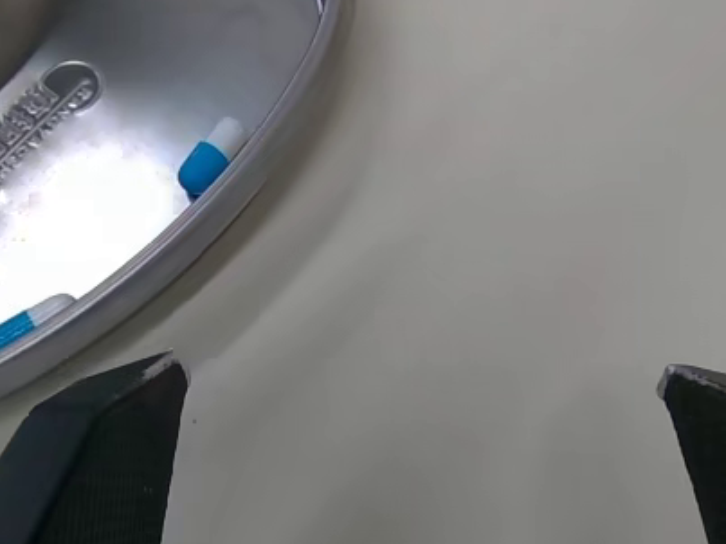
[INFO] point (155, 467) distance from viewpoint (centimetres): 8.4
[INFO] proximity winner point (35, 377) vs point (463, 220): point (35, 377)
[INFO] point (137, 155) distance from lens (centimetres): 16.4
[INFO] viewer distance to point (172, 103) (centimetres): 16.9
[INFO] point (433, 134) compared to point (195, 213), nearer: point (195, 213)
